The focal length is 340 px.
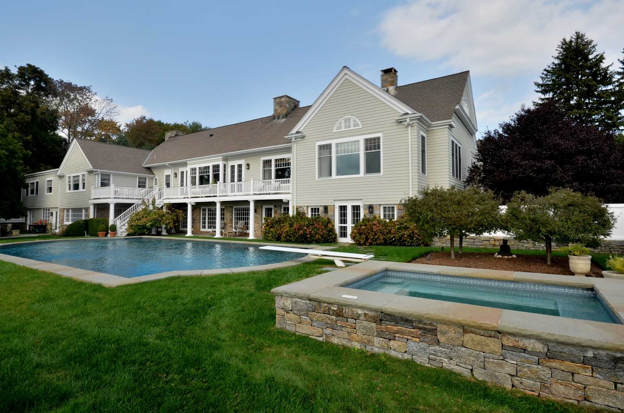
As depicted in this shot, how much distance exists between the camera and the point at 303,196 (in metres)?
18.3

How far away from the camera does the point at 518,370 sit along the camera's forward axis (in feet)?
10.7

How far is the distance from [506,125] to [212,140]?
19.6 meters

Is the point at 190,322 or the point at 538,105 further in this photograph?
the point at 538,105

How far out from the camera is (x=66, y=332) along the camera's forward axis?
4.19m

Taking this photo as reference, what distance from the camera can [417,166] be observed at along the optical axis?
50.0 ft

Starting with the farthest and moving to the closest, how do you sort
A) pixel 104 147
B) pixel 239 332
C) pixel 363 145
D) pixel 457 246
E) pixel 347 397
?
pixel 104 147 > pixel 363 145 > pixel 457 246 > pixel 239 332 > pixel 347 397

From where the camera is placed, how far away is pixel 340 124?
17.2 m

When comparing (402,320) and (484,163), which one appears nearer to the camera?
(402,320)

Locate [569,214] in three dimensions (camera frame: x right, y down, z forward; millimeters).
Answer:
(6262, 171, 8514)

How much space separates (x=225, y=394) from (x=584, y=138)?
19154 millimetres

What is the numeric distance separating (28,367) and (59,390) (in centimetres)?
66

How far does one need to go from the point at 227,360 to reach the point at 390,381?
1711mm

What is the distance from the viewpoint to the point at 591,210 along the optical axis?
27.7ft

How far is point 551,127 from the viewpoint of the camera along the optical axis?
1698 cm

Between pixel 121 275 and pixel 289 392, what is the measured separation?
7.40 m

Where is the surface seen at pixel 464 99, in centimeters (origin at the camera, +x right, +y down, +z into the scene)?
(821, -578, 1848)

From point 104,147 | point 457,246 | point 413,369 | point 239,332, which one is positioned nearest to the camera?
point 413,369

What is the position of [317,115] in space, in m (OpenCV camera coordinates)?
(0.28, -4.85, 17.86)

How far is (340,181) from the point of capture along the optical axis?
1707cm

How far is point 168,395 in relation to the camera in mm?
2953

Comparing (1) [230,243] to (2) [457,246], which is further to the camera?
(1) [230,243]

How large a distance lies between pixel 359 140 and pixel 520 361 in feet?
46.5
